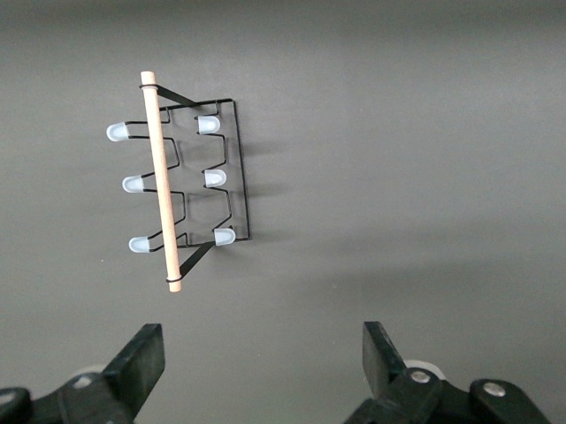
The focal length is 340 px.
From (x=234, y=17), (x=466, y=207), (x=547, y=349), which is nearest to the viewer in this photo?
(x=234, y=17)

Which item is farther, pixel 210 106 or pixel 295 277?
pixel 295 277

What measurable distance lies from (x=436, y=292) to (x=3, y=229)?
2.440ft

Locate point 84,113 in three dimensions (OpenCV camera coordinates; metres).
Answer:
(-0.322, -0.164, 0.543)

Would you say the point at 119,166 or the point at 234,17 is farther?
the point at 119,166

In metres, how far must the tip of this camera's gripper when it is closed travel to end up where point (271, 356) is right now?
0.48

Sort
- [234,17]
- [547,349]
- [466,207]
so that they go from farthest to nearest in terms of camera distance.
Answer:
[547,349]
[466,207]
[234,17]

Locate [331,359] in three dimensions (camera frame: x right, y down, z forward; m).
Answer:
(0.080, 0.254, 0.604)

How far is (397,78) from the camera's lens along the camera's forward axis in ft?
1.72

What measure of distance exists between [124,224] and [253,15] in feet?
1.29

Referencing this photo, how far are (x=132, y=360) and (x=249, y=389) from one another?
56.3cm

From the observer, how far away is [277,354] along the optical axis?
60.4cm

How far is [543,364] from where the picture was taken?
59.5cm

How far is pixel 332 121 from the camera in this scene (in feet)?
1.76

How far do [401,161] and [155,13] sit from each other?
442 mm

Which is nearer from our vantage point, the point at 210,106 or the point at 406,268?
the point at 210,106

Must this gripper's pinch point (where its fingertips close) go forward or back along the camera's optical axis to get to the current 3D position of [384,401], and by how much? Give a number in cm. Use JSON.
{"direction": "back", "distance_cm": 7.4}

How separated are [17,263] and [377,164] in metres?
0.63

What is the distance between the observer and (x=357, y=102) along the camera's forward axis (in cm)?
53.0

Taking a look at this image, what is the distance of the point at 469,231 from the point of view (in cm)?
56.0

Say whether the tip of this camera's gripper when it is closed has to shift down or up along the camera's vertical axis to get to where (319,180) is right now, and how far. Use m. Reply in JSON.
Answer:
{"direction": "up", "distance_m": 0.119}

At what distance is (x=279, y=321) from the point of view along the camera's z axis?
0.59 m

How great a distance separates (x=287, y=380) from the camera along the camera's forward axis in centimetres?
61.2

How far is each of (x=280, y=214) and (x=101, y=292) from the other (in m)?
0.34

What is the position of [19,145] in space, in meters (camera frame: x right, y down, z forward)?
(-0.433, -0.115, 0.553)

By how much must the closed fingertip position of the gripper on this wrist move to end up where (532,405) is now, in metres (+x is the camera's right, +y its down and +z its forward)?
(0.075, -0.012, -0.075)

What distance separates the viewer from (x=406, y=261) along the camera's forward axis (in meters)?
0.57
